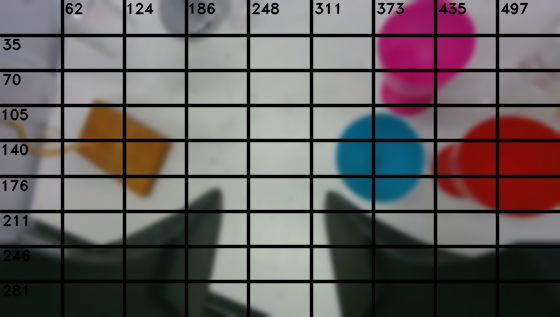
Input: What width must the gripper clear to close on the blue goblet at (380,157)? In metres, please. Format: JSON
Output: {"estimate_m": 0.080}
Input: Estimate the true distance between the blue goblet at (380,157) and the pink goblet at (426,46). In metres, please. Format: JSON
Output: {"estimate_m": 0.113}
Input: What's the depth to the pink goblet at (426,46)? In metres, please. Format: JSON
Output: {"estimate_m": 0.270}
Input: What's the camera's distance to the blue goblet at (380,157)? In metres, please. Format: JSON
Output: {"estimate_m": 0.286}
